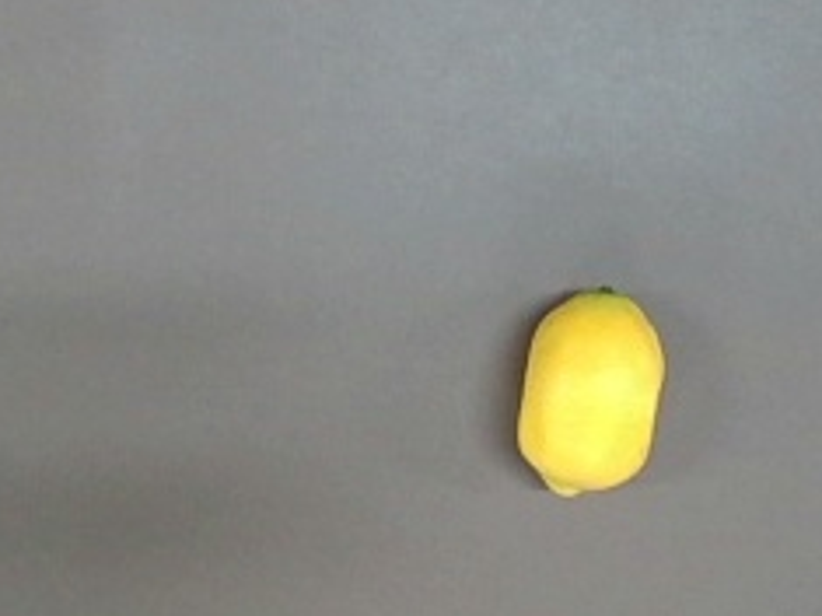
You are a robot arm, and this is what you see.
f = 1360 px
The true width of the yellow fruit is 5.6 centimeters.
Along its longest axis, the yellow fruit measures 8.5 centimeters.
From the lens, the yellow fruit is about 56.7 centimeters away.
